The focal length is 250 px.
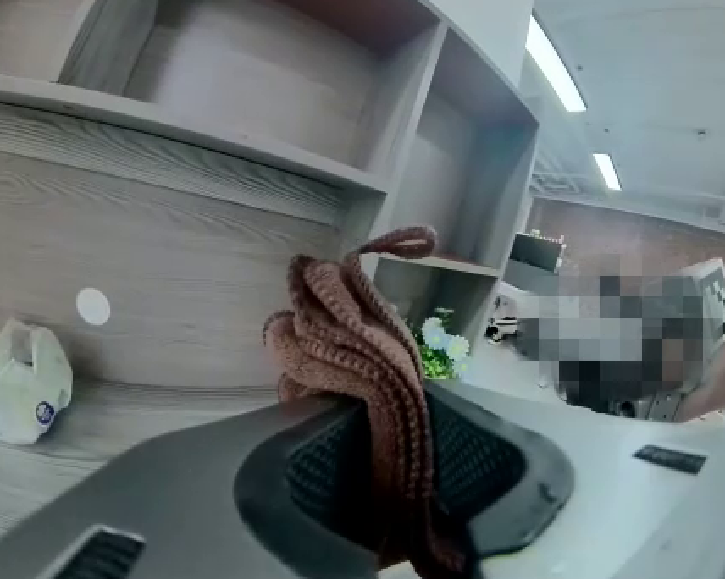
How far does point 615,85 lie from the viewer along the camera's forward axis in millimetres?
1209

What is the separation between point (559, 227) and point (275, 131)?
4.88 m

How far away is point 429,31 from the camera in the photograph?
20.0 cm

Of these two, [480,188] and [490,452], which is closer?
[490,452]

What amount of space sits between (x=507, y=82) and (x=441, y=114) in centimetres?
13.9

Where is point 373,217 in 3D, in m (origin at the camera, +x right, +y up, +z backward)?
(0.010, 0.073, -0.251)

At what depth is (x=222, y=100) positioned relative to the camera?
24.3cm

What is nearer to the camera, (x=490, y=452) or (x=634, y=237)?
(x=490, y=452)

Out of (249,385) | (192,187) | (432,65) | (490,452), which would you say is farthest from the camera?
(249,385)

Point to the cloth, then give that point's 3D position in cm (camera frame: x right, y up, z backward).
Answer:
(368, 363), at (0.2, -2.5, -8.6)

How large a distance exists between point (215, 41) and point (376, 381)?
1.287 feet

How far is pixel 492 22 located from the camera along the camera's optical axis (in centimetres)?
33.0

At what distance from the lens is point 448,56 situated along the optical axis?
245 millimetres

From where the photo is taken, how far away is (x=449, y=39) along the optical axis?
0.693ft

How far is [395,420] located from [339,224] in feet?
0.92

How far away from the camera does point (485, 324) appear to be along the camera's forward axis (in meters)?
0.42

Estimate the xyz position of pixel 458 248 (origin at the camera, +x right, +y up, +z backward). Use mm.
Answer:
(184, 78, -465)

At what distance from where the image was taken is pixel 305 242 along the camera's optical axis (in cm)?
35.7
